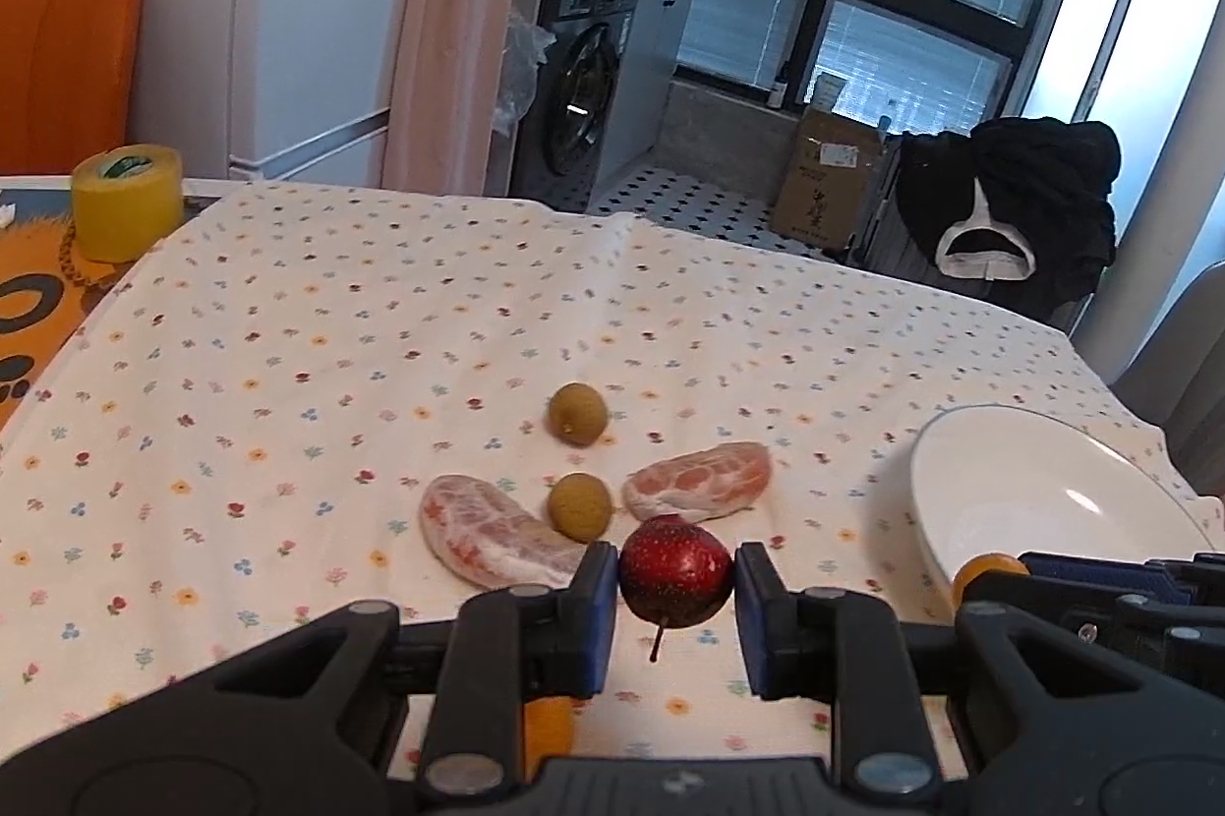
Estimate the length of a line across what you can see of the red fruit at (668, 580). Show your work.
Real size ≈ 2.2 cm
Edges: (632, 533), (702, 623)
Size in the image = √((702 - 632)² + (623 - 533)²) = 114 px
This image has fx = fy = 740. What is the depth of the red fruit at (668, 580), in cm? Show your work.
Depth = focal length · real size / size in the image = 740 · 2.2 / 114 = 14.3 cm
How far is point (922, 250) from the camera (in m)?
1.209
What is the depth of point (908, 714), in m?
0.070
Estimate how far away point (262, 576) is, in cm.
22.4
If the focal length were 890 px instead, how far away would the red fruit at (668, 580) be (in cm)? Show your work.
Depth = focal length · real size / size in the image = 890 · 2.2 / 114 = 17.2 cm
